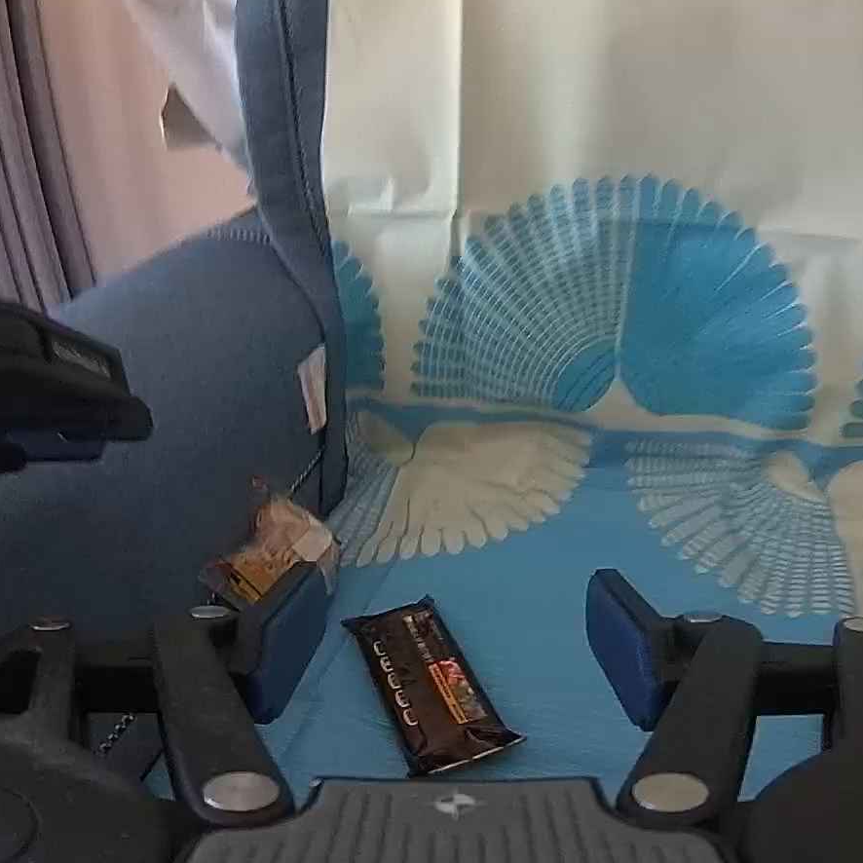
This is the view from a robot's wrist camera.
The dark brown snack bar has a width of 0.047 m.
In this image, the depth of the dark brown snack bar is roughly 0.333 m.
distance from the dark brown snack bar at pixel [433, 693] to the blue patterned cloth at pixel [661, 557] is roughly 0.168 m
